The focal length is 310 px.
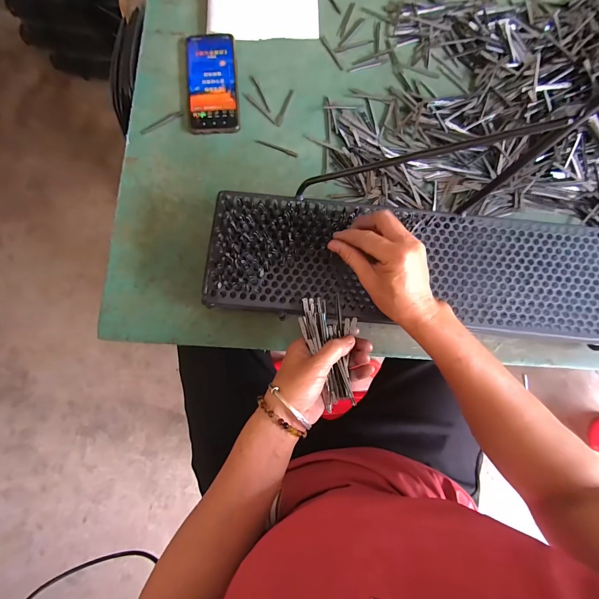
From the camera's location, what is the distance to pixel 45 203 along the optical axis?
3.150ft

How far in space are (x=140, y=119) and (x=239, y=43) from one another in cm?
20.0

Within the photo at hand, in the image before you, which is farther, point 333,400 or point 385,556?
point 333,400

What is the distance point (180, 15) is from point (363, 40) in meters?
0.299

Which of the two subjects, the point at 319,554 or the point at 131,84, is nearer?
the point at 319,554

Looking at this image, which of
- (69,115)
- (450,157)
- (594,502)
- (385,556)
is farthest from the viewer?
(69,115)

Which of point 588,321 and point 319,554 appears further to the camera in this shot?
point 588,321

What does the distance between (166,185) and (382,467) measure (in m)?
0.480

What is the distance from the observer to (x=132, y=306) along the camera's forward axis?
0.427 metres

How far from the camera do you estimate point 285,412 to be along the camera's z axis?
0.969 ft

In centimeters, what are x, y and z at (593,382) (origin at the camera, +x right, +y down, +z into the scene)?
(100.3, 28.3, 105.2)

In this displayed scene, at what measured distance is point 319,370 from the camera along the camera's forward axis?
12.16 inches

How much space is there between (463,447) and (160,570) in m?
0.388

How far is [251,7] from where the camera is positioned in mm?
496

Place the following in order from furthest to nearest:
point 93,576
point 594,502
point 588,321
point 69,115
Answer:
point 69,115, point 93,576, point 588,321, point 594,502

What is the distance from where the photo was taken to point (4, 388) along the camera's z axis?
38.60 inches

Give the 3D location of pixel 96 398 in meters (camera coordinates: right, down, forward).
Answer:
(-0.667, 0.326, 1.011)

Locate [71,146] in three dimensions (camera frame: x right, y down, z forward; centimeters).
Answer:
(-84.5, -56.6, 114.2)

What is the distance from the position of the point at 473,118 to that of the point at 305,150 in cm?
26.0

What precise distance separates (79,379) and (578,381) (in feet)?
5.465

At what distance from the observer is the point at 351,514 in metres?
0.259

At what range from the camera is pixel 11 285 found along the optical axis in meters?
1.050

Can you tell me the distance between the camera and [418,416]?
46.8 centimetres
